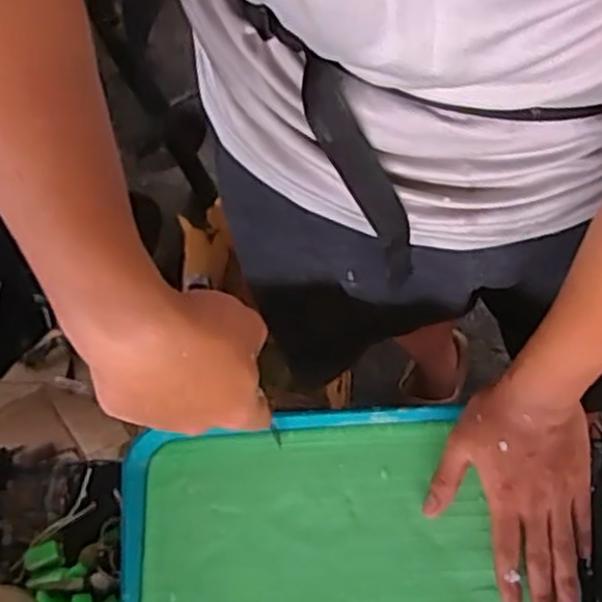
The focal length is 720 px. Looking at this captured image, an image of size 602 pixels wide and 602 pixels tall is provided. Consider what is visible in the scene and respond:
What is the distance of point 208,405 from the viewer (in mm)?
406

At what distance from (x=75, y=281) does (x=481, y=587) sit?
1.173 feet

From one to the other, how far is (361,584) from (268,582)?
0.071m

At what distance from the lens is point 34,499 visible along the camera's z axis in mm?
611

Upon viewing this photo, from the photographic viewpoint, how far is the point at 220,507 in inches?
22.23

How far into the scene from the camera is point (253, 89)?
44.4cm

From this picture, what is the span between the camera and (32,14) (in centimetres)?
36.2

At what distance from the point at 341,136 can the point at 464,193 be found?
0.283 ft

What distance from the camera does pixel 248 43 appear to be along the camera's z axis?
42.2 centimetres

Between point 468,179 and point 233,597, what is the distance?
1.141ft

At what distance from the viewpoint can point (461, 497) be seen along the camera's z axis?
53.2 centimetres

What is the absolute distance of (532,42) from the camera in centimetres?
32.3

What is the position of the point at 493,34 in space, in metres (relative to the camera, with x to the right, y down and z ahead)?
(0.086, -0.113, 0.321)

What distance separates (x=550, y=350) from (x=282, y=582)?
0.267 metres

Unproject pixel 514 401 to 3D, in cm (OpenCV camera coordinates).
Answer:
(15.5, 7.3, 49.8)

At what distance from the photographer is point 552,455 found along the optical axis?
50.3 cm

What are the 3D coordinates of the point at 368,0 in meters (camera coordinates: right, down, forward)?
(0.031, -0.119, 0.314)
